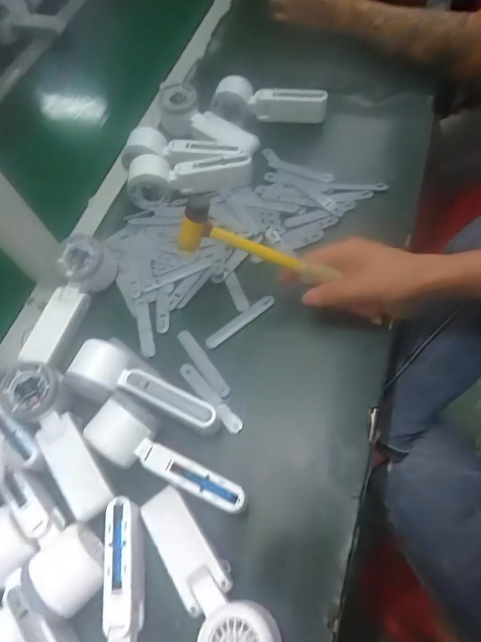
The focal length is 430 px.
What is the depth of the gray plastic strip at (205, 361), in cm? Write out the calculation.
Edge pixels: (180, 331), (226, 397)
Actual size ≈ 8.9 cm
Size in the image = √((226 − 180)² + (397 − 331)²) = 80 px
Distance = focal length × actual size / size in the image = 430 × 8.9 / 80 = 47.8 cm
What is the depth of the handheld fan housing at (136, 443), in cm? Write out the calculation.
Edge pixels: (101, 407), (236, 513)
Actual size ≈ 16.3 cm
Size in the image = √((236 − 101)² + (513 − 407)²) = 172 px
Distance = focal length × actual size / size in the image = 430 × 16.3 / 172 = 40.8 cm
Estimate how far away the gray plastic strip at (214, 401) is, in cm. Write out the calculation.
Edge pixels: (181, 366), (240, 431)
Actual size ≈ 9.4 cm
Size in the image = √((240 − 181)² + (431 − 366)²) = 88 px
Distance = focal length × actual size / size in the image = 430 × 9.4 / 88 = 45.9 cm
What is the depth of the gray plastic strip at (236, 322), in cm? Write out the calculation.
Edge pixels: (206, 347), (273, 297)
Actual size ≈ 9.6 cm
Size in the image = √((273 − 206)² + (347 − 297)²) = 84 px
Distance = focal length × actual size / size in the image = 430 × 9.6 / 84 = 49.1 cm
